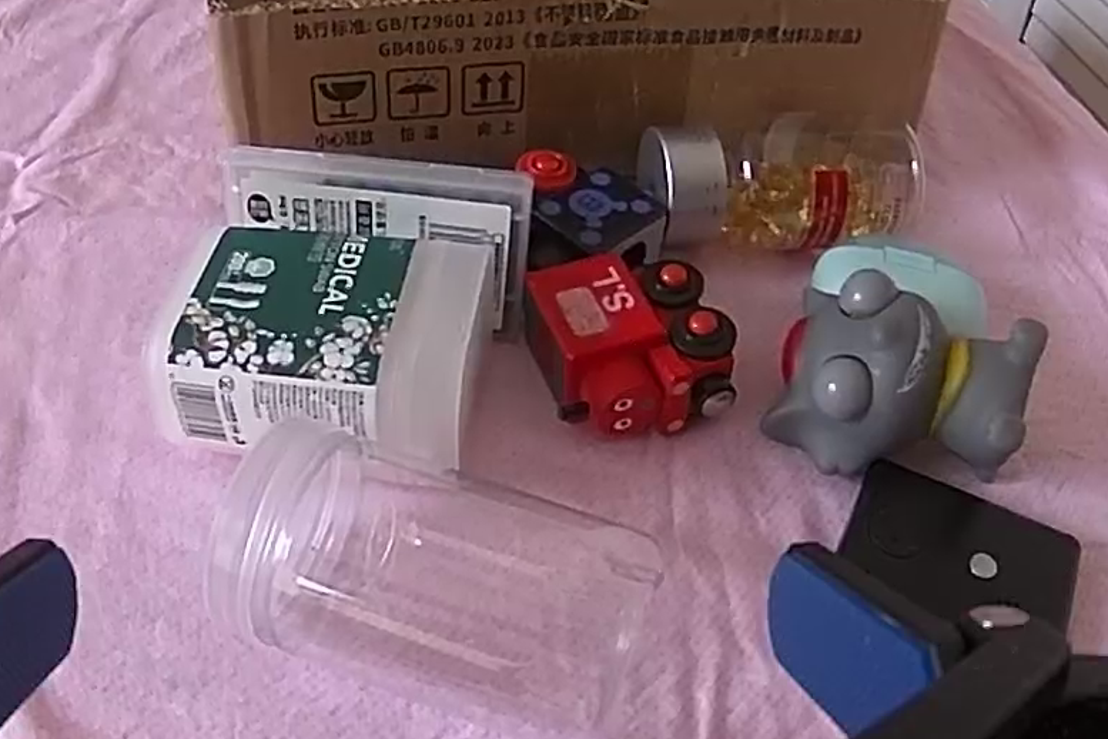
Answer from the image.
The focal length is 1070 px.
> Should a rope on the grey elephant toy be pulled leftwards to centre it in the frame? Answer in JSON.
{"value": "yes"}
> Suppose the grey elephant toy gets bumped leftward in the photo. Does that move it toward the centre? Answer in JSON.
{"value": "yes"}
